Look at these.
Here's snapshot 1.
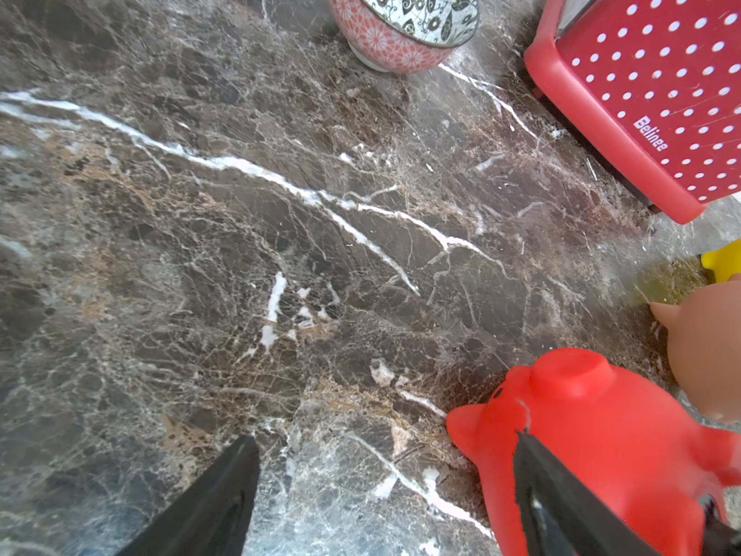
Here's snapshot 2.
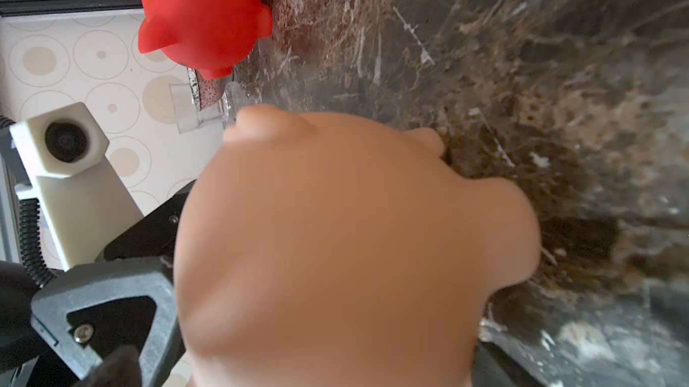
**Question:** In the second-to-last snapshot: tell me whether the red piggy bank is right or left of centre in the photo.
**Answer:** right

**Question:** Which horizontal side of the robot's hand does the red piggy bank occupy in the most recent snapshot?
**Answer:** left

